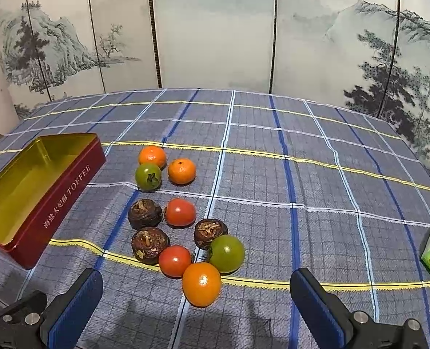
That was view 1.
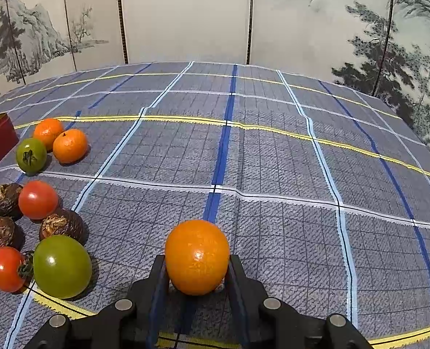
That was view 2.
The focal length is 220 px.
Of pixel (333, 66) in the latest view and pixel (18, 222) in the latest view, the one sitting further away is pixel (333, 66) in the latest view.
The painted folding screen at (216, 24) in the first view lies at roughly 76.8cm from the camera.
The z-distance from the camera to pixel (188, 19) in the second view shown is 69.5cm.
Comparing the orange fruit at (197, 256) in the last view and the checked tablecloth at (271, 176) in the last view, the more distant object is the checked tablecloth.
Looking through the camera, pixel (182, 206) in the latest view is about 15.7cm away.
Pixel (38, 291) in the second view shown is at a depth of 9.5cm.
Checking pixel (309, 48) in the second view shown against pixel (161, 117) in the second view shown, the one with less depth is pixel (161, 117) in the second view shown.
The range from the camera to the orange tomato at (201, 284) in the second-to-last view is 16.8cm.
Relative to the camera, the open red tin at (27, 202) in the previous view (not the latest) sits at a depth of 27.4cm.
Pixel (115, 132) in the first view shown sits 43.7cm from the camera.
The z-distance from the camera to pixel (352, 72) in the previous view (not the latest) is 71.2cm.
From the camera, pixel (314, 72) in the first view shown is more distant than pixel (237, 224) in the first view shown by 54.1cm.
